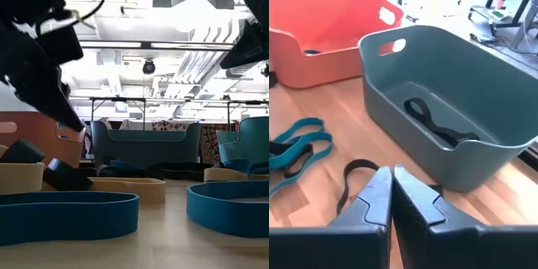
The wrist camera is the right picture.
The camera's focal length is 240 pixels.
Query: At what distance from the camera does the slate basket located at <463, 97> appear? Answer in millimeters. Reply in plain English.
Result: Along the camera's viewing axis, the slate basket located at <463, 97> is 459 mm out.
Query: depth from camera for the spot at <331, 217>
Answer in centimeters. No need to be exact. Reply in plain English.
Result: The camera is separated from the spot at <331, 217> by 28 cm.
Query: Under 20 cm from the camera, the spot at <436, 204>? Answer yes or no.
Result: yes
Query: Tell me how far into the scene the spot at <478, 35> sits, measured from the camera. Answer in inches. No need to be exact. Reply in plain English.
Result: The camera sees the spot at <478, 35> at a depth of 121 in.
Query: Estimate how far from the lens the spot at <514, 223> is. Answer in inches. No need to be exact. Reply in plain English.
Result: From where the picture was taken, the spot at <514, 223> is about 13 in away.
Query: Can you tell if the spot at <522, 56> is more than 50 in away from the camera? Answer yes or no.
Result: yes
